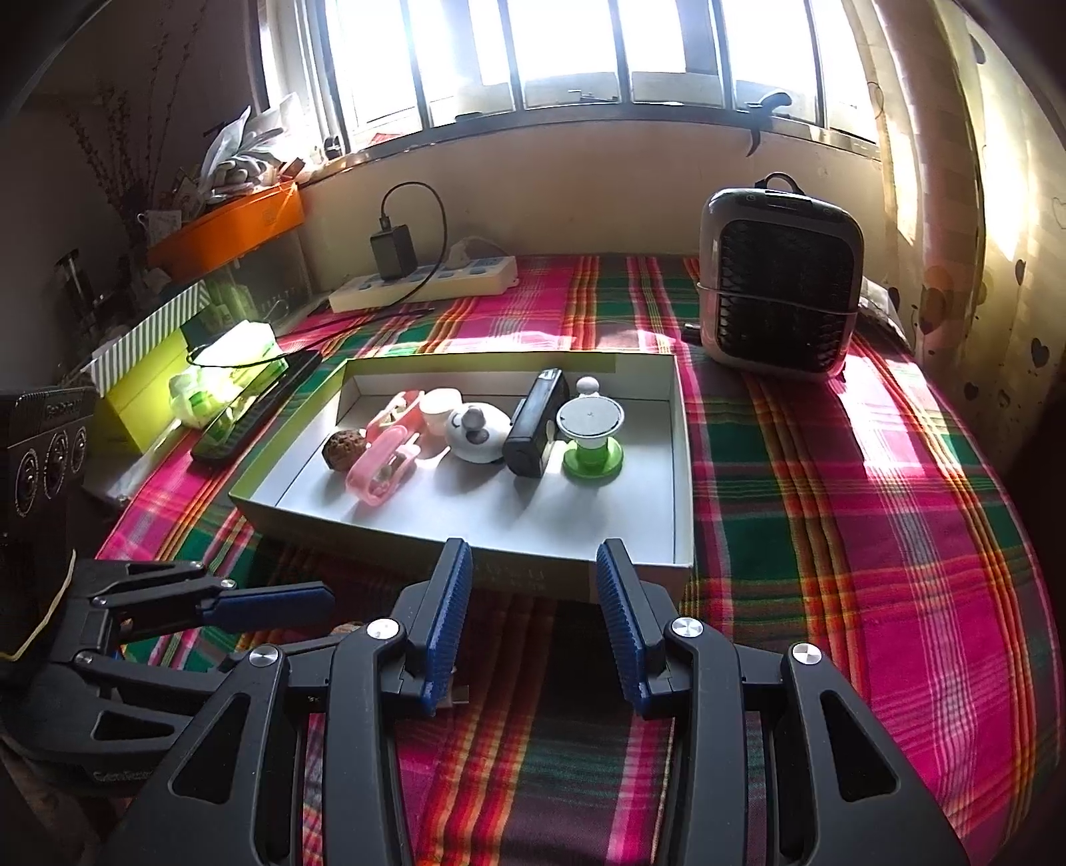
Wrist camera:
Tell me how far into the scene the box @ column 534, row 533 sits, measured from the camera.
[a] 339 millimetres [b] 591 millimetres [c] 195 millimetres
c
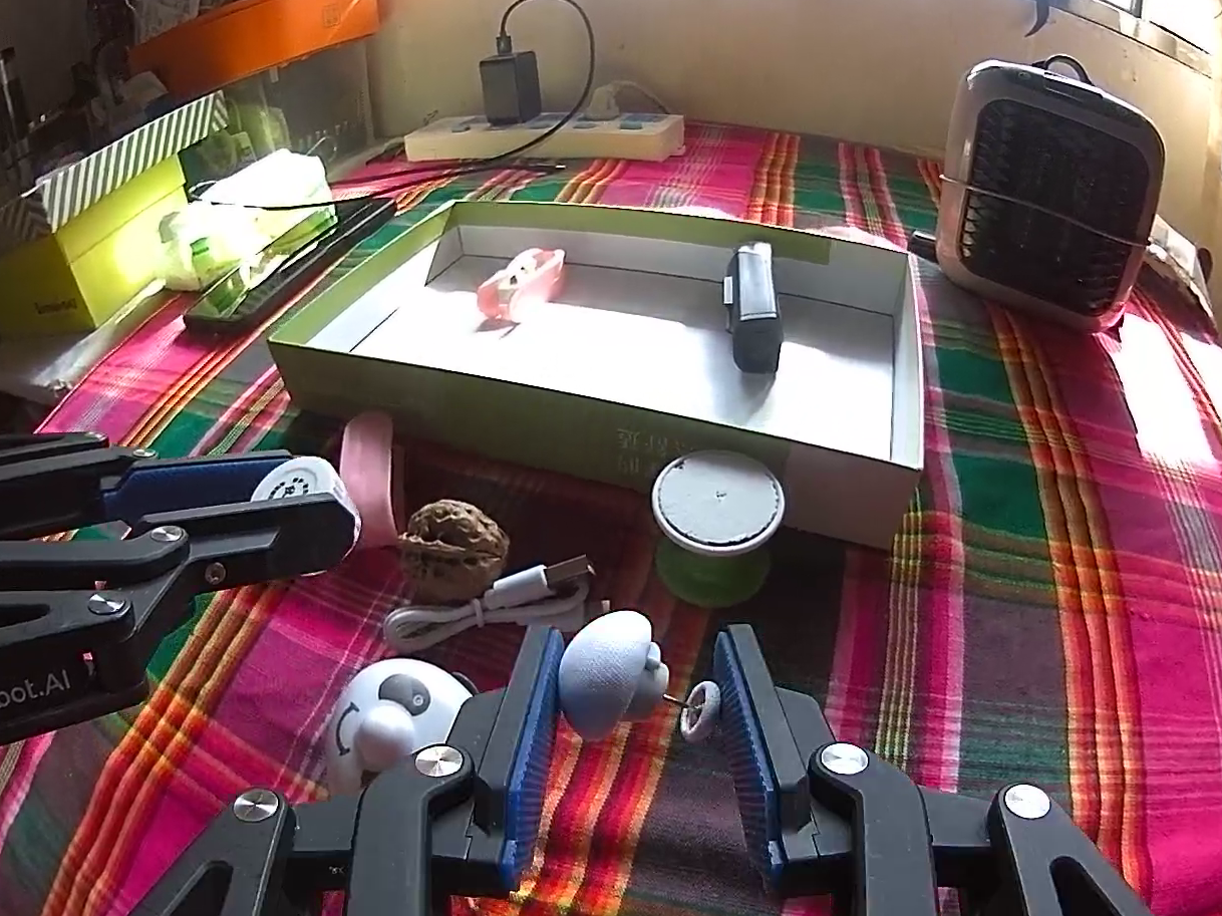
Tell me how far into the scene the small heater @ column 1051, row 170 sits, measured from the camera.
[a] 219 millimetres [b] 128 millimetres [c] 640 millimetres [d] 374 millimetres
a
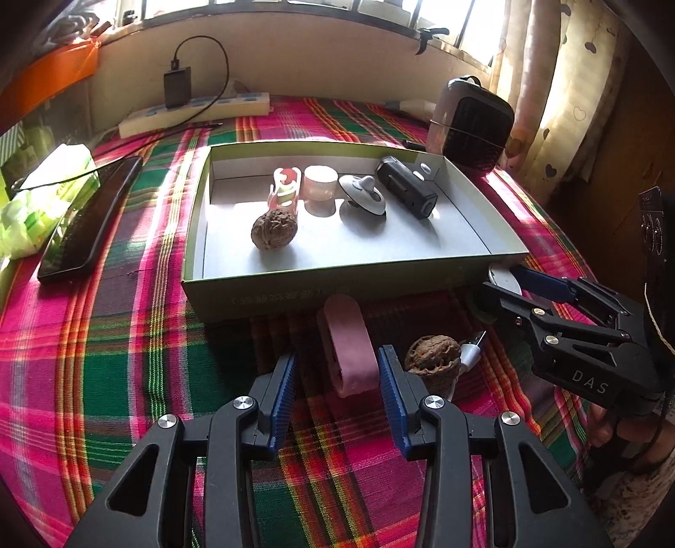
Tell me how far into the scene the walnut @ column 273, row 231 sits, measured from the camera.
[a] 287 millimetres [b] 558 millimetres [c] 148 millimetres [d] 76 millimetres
c
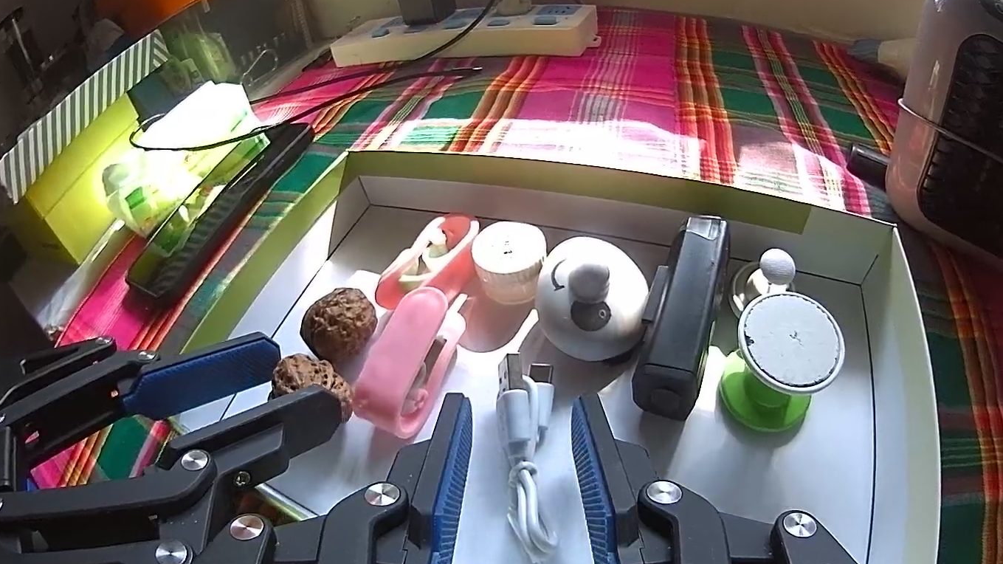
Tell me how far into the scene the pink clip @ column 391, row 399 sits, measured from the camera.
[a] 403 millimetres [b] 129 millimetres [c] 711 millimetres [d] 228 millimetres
b
